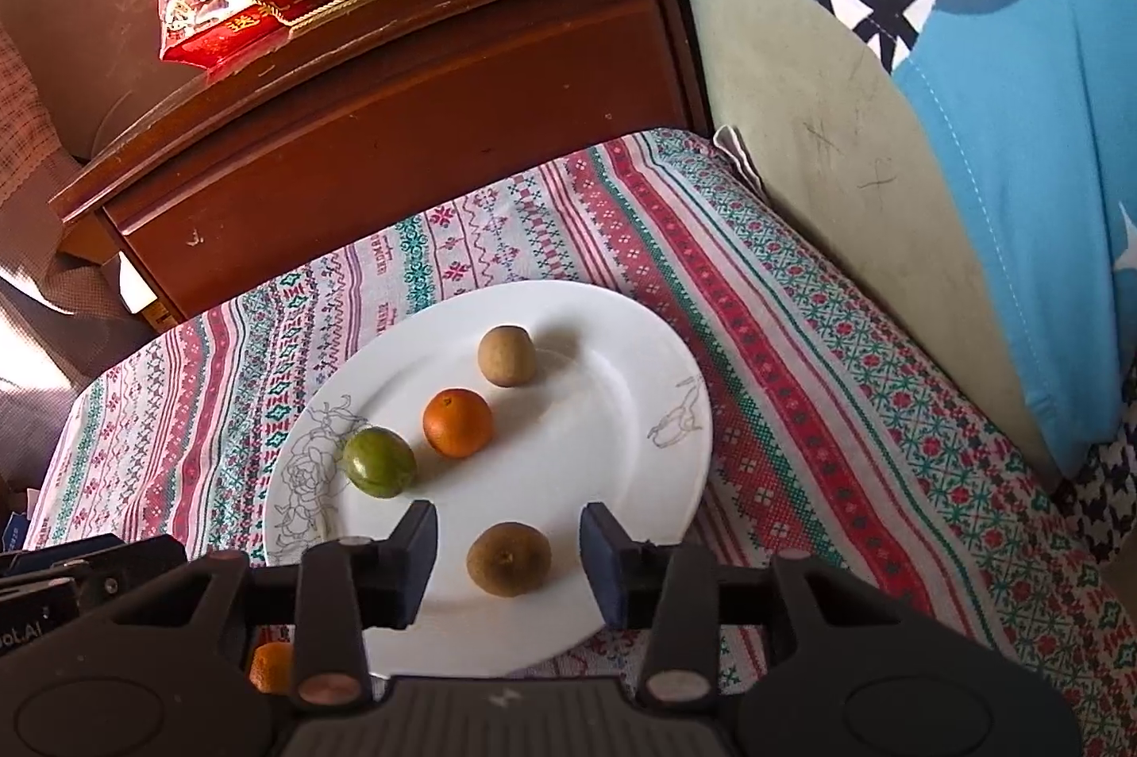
Starting at the small orange at (456,417) in the picture, would you move down or up to reach the brown round fruit at (509,561)?
Answer: down
Looking at this image, is the small orange at (456,417) narrow enough for a gripper whose fingers open to 10 millimetres?
Answer: nope
Given that the white plate at (610,420) won't move, must the green fruit at (376,460) go left or right to reach it?
Answer: right
